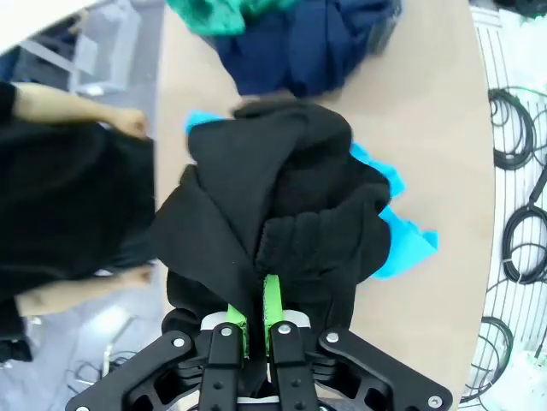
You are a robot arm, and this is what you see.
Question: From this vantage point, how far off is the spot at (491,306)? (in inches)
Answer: Around 22.0 inches.

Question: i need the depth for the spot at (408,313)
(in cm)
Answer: Estimated at 47.0 centimetres.

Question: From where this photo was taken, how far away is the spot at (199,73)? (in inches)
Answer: Looks like 20.1 inches.

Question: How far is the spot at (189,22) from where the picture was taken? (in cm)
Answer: About 34.1 centimetres from the camera.

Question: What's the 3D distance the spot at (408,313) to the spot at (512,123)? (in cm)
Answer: Approximately 48.3 centimetres.

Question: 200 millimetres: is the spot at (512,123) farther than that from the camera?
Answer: yes

